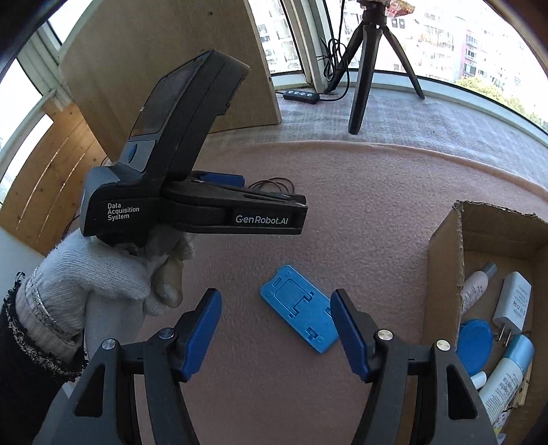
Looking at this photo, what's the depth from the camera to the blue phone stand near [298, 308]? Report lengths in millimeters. 163
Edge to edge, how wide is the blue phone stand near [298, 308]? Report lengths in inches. 1.4
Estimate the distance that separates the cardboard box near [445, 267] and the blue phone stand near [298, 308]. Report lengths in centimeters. 11.8
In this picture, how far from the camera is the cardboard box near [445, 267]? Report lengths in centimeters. 11.0
